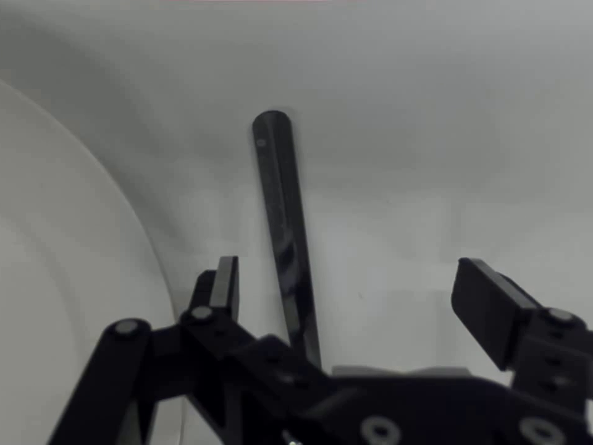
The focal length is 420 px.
In this picture, how far from the camera is the fork handle at 281,198? Give it in cm.
=> Approximately 17.2 cm.
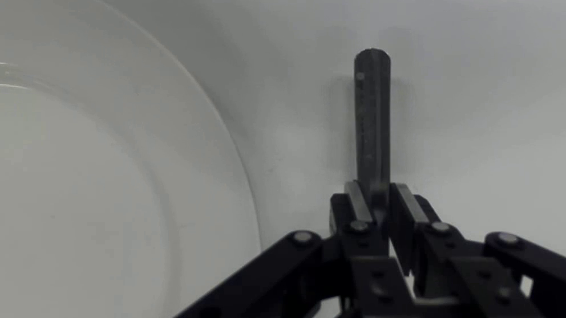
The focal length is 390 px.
In this picture, how far from the camera is the dark handle at 373,117? Give it in cm.
=> Approximately 16.4 cm.
